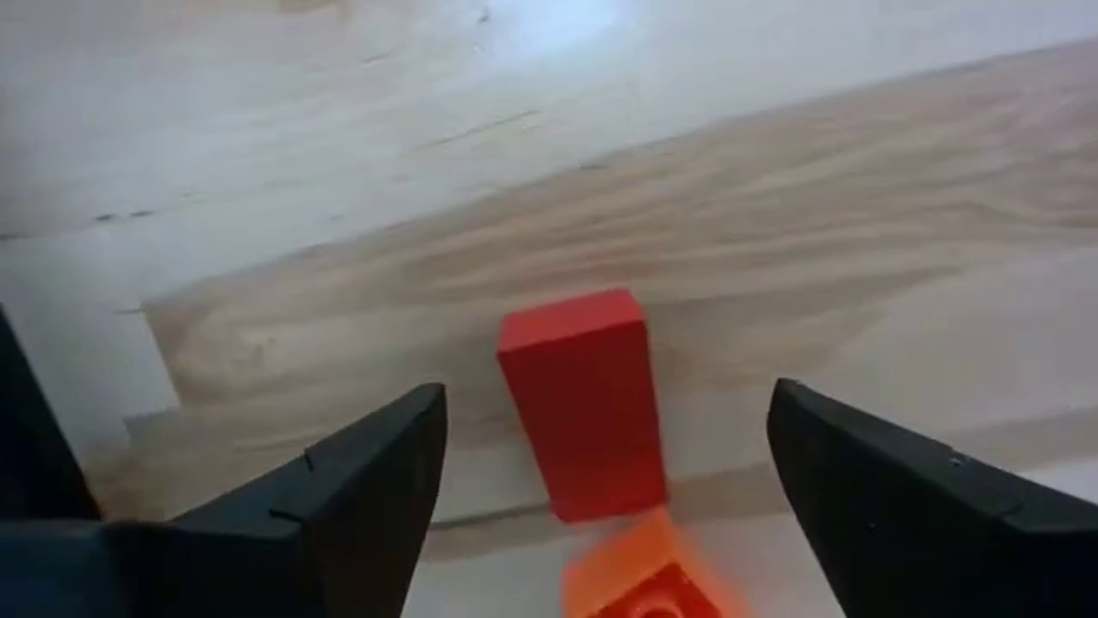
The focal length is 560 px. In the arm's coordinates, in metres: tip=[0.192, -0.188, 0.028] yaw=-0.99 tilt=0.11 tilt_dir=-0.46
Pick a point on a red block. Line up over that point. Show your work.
Red block: pixel (584, 421)
Going straight down, the gripper lands at: (593, 381)
Offset right in the picture ≈ -0.002 m
Offset up in the picture ≈ -0.011 m
Picture right, in the arm's axes = (cos(yaw), sin(yaw)) = (cos(-0.99), sin(-0.99)) = (0.549, -0.836)
Picture up, in the arm's axes = (-sin(yaw), cos(yaw)) = (0.836, 0.549)
Move = offset right × picture right + offset up × picture up = -0.002 × (0.549, -0.836) + (-0.011) × (0.836, 0.549) = (-0.010, -0.004) m
Target = tip + move = (0.192, -0.188) + (-0.010, -0.004) = (0.182, -0.192) m
Distance to move = √((-0.010)² + (-0.004)²) = 0.011 m
Already lined up (within 0.02 m)? 0.011 < 0.02, so yes
